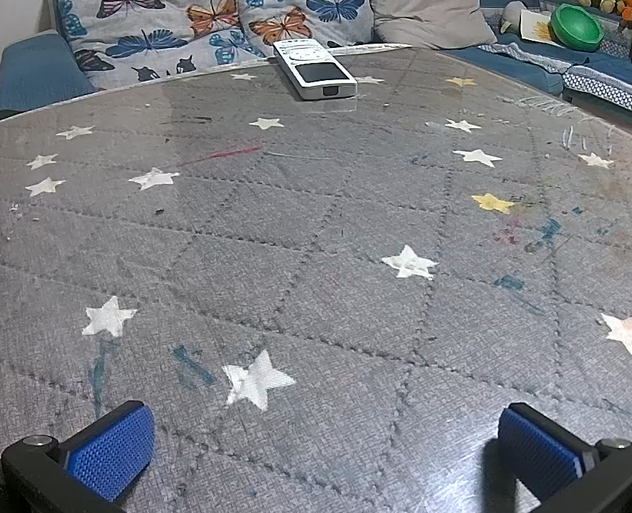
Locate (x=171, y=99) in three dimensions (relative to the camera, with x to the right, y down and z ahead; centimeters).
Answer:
(-11.6, -12.7, 40.4)

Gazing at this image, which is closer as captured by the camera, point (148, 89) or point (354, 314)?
point (354, 314)

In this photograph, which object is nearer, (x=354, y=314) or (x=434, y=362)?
(x=434, y=362)

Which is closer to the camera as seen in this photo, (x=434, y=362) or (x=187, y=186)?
(x=434, y=362)

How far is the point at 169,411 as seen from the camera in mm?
154

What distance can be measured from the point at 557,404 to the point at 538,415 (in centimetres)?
4.0

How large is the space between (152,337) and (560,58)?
87.47 inches

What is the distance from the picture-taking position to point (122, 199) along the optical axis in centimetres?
26.7

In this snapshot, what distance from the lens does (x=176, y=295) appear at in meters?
0.200

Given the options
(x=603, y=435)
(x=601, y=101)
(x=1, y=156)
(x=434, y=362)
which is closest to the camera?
(x=603, y=435)

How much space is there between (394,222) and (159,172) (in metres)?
0.139

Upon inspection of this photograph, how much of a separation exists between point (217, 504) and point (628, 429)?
0.127 m

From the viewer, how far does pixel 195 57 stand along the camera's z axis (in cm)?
155.4

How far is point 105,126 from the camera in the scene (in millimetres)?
363

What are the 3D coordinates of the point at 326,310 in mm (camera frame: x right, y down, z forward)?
(4, 20, 193)

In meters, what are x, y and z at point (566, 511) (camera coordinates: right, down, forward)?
(0.035, 0.035, 0.062)

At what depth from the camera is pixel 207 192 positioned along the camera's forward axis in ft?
0.885

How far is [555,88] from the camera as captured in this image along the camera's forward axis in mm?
1768

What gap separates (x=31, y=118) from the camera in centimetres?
40.0

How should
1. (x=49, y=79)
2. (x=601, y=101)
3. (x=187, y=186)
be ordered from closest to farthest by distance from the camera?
1. (x=187, y=186)
2. (x=49, y=79)
3. (x=601, y=101)

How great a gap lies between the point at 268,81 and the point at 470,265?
287 millimetres

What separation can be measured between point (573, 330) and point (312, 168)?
0.165m

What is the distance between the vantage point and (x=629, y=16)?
6.553 ft
